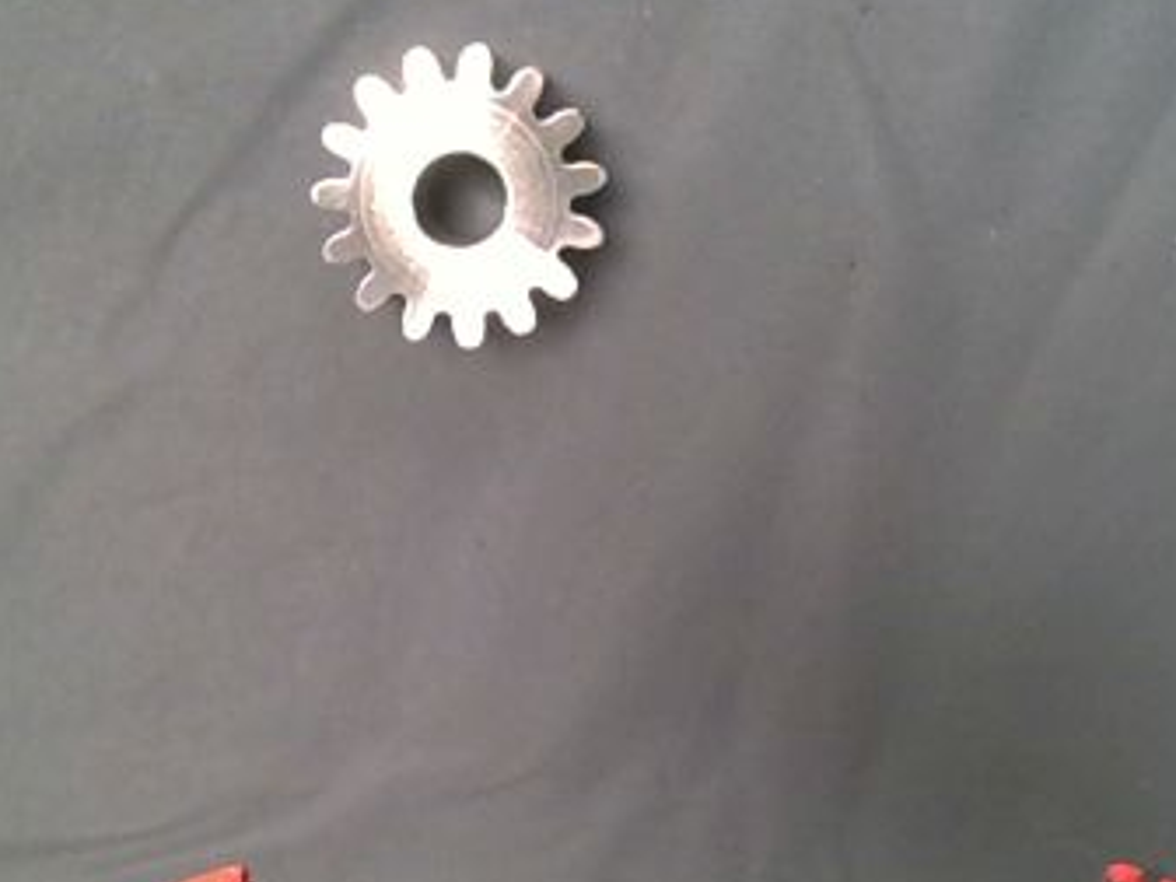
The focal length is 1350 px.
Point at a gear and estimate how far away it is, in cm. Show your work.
Position in the image: (446, 117)
Edges: (350, 123), (572, 271)
Size in pixels = sqrt((572 - 350)^2 + (271 - 123)^2) = 267 px
True size: about 4.8 cm
Depth = focal length * true size / size in pixels = 1350 * 4.8 / 267 = 24.3 cm
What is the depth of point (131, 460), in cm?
27.1
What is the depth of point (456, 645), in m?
0.28
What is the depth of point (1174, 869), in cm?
28.9
